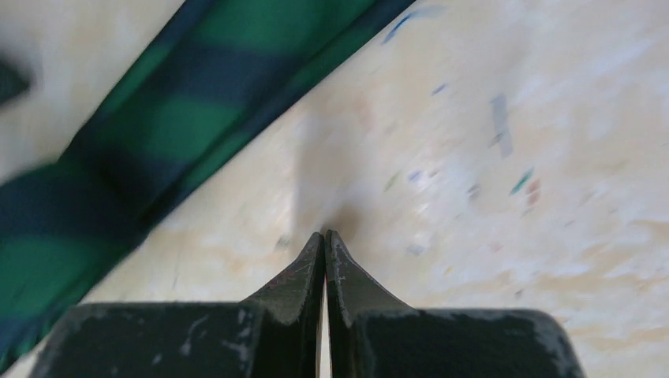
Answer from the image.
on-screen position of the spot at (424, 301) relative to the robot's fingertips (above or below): below
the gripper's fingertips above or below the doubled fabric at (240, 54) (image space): below
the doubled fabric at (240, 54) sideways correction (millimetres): left: 30
